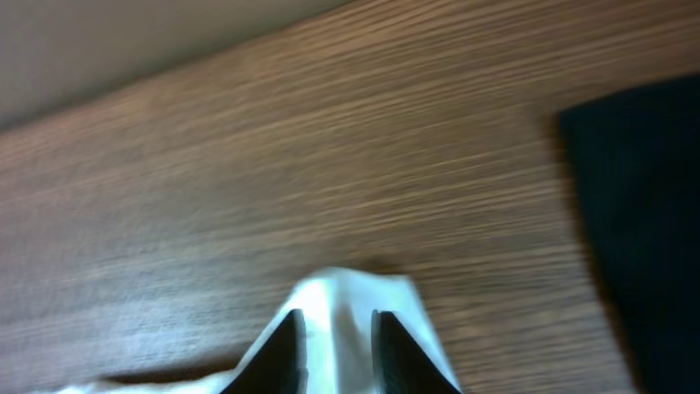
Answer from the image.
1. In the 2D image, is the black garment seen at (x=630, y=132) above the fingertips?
yes
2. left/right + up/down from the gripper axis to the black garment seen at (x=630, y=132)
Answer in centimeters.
10.5 right, 3.8 up
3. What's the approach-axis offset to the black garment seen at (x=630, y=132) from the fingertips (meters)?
0.057
